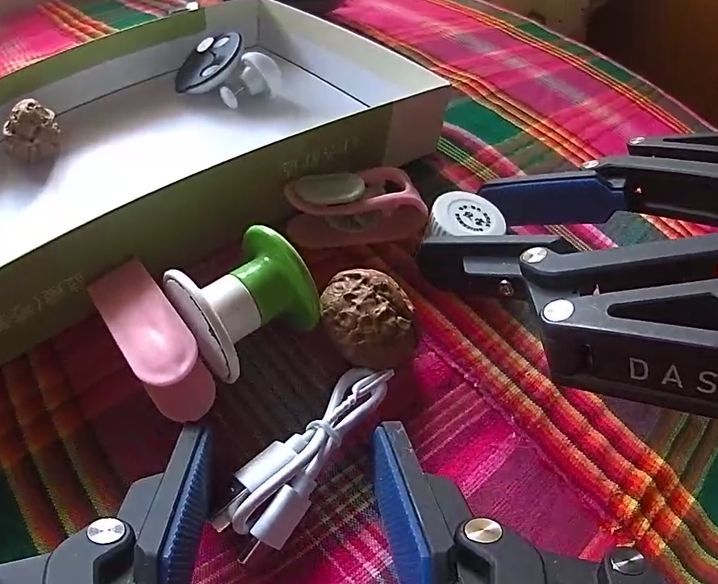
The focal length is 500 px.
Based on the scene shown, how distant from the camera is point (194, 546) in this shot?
8.4 centimetres

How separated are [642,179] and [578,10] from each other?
2.766 feet

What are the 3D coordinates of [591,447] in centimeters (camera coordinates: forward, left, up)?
(13.4, -7.1, -4.6)

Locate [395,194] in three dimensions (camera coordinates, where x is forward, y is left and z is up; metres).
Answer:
(0.162, -0.012, 0.032)

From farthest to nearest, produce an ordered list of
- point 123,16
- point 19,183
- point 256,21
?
1. point 123,16
2. point 256,21
3. point 19,183

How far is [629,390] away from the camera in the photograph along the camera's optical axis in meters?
0.09

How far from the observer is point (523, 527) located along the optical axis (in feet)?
0.38

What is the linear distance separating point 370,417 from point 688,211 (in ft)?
0.41

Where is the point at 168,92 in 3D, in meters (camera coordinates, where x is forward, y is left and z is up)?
(0.232, 0.097, 0.106)

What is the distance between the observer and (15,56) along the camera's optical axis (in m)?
0.28

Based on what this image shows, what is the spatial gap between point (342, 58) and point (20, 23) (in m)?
0.35

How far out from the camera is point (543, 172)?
8.77 inches

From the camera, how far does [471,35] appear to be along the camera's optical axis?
340mm

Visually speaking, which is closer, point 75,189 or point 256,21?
point 75,189

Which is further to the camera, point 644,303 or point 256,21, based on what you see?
point 256,21

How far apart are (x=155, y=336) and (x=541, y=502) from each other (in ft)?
0.36

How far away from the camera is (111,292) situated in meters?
0.12

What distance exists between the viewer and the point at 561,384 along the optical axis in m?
0.10

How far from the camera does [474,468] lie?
0.13 meters

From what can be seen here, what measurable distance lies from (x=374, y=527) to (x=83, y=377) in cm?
9.2

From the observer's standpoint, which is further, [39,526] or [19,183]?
[19,183]

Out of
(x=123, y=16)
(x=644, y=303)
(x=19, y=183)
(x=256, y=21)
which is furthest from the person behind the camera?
(x=123, y=16)

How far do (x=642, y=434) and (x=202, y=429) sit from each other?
133mm
